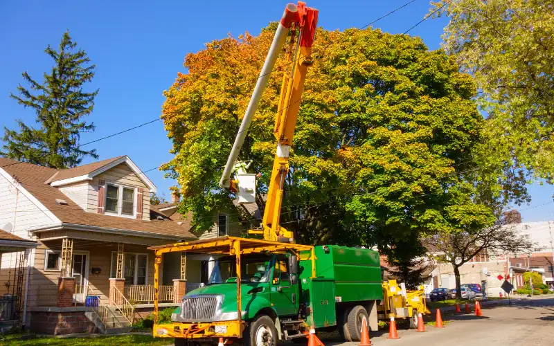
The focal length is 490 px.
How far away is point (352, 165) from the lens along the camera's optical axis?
862 inches

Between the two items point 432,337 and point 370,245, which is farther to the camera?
point 370,245

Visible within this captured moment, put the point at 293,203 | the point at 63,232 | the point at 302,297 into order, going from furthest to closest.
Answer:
the point at 293,203 > the point at 63,232 > the point at 302,297

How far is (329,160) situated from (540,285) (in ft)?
219

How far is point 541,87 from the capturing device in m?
19.4

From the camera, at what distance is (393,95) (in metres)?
22.8

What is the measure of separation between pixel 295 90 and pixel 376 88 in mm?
11771

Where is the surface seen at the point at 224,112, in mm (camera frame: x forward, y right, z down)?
(20672, -2255, -2579)

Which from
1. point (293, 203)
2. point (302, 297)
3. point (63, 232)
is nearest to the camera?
point (302, 297)

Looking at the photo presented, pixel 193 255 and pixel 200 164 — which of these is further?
pixel 200 164

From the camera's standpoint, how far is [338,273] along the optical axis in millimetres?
14133

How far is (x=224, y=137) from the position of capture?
70.0 feet

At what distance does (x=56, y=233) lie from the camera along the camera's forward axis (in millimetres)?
19531

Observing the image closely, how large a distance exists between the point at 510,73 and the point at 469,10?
3.81 meters

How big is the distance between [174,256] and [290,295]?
16375 millimetres

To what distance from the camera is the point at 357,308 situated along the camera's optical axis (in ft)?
49.0

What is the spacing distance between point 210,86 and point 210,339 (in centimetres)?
1319

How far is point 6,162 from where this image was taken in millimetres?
23562

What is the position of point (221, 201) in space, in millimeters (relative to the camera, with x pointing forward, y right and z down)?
(23062, -2614, 1332)

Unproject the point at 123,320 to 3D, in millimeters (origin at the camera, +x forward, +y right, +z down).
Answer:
(20062, -6335, 6078)

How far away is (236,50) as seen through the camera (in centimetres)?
2450

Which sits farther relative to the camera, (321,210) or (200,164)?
(321,210)

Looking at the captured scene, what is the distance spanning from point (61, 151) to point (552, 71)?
37.6m
